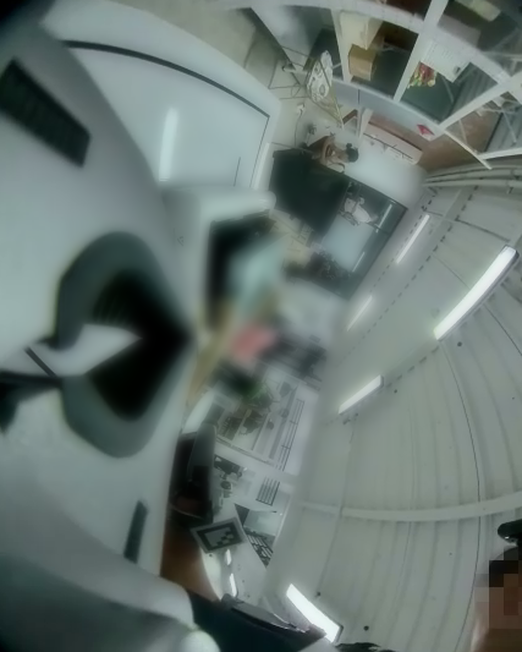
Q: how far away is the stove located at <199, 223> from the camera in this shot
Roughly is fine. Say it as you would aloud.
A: twenty-three centimetres
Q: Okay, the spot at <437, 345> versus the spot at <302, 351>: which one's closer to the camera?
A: the spot at <437, 345>
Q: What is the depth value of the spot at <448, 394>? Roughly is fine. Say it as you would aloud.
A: one hundred thirty-two centimetres
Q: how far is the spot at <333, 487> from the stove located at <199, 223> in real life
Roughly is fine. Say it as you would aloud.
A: three hundred sixty-three centimetres
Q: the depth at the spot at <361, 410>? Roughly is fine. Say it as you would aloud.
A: two hundred eighty-six centimetres
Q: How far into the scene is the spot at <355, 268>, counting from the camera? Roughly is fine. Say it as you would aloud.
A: four hundred seventy-two centimetres
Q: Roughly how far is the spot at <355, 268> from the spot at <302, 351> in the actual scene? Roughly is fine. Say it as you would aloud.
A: two hundred eighty centimetres
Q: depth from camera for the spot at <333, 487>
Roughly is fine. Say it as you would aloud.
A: two hundred twenty-four centimetres
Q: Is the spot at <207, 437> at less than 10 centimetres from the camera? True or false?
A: false
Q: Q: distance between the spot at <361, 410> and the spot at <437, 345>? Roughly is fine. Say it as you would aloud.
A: one hundred seventy-eight centimetres
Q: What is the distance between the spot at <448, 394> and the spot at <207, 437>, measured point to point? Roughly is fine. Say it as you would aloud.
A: two hundred forty-one centimetres
